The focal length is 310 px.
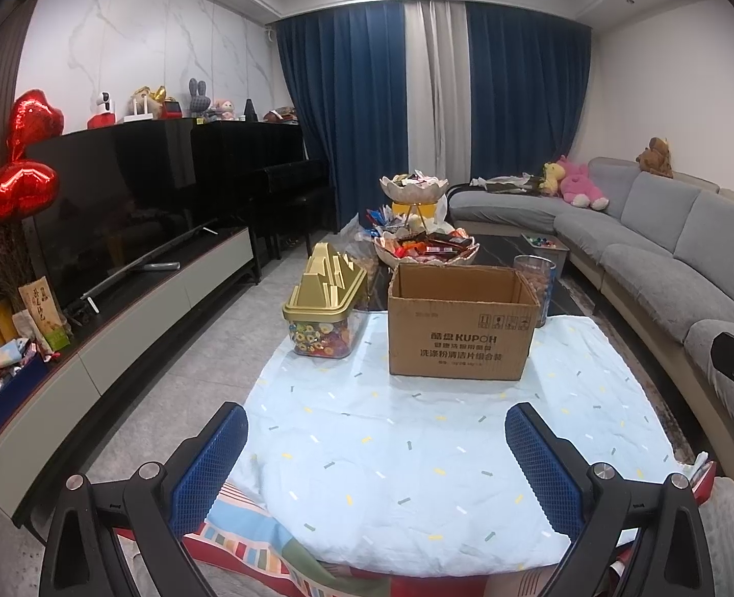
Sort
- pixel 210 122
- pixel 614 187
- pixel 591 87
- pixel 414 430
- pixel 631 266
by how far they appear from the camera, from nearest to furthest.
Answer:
1. pixel 414 430
2. pixel 631 266
3. pixel 210 122
4. pixel 614 187
5. pixel 591 87

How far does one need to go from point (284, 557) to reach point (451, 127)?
302.0 centimetres

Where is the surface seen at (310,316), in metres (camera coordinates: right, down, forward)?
(-0.100, 0.032, 0.546)

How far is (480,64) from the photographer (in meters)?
2.12

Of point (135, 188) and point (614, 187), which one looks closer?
point (135, 188)

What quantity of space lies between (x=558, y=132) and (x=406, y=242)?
2545 millimetres

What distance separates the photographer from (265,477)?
0.35 m

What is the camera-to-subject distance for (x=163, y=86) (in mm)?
1246

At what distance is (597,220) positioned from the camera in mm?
1592

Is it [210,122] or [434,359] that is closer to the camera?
[434,359]

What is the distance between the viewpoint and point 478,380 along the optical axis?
49.8 cm

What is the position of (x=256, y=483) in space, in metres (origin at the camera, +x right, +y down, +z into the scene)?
(-0.148, 0.241, 0.343)

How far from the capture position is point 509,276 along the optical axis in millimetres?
547

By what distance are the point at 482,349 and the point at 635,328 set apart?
108.5 centimetres

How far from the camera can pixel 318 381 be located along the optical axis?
527 millimetres

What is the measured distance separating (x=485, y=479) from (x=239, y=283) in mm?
1881

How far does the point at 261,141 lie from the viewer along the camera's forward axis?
2075mm

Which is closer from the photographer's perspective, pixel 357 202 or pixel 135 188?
pixel 135 188

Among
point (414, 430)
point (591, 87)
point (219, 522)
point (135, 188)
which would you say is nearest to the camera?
point (219, 522)

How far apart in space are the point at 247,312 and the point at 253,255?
44.5 cm

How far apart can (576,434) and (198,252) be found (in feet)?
5.54

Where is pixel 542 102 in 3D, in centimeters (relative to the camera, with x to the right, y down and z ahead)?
(159.2, -183.5, 214.4)

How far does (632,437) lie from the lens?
32.2 cm
